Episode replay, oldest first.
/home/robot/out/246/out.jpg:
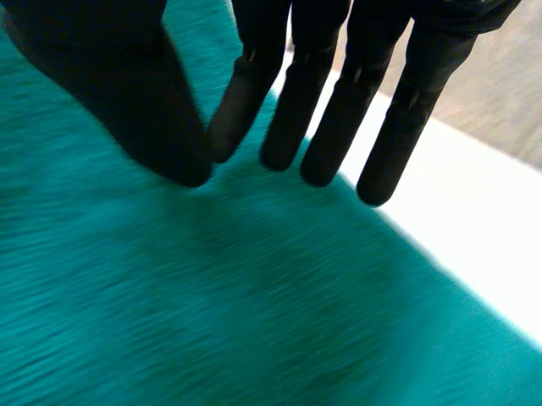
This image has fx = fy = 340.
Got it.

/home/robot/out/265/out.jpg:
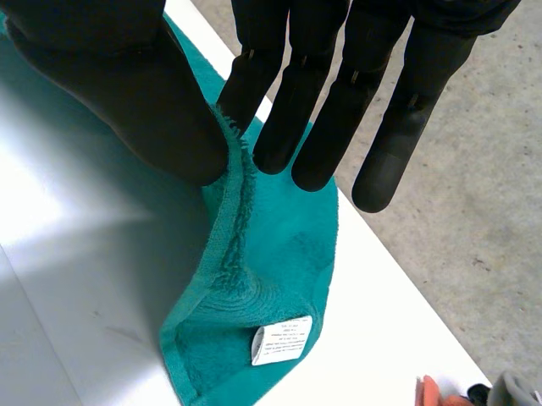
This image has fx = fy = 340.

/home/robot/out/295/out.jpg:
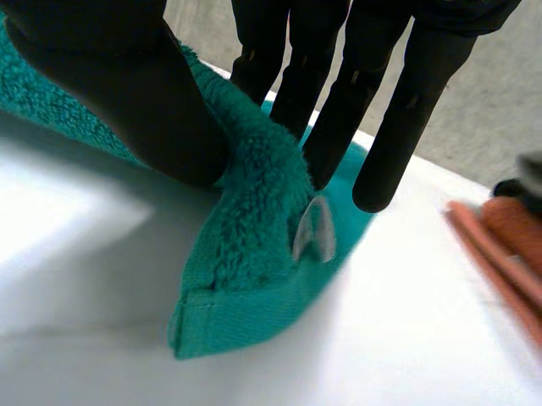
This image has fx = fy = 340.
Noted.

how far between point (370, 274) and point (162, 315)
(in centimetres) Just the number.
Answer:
10.8
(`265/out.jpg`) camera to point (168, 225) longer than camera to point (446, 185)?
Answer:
No.
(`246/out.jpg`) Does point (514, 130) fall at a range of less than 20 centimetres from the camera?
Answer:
No.
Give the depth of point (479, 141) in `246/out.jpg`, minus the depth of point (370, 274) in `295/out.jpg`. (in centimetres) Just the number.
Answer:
32.3
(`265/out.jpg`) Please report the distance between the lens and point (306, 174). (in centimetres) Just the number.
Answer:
13.3
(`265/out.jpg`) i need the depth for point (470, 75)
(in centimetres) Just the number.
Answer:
51.1
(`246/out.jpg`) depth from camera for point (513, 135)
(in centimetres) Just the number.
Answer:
46.0
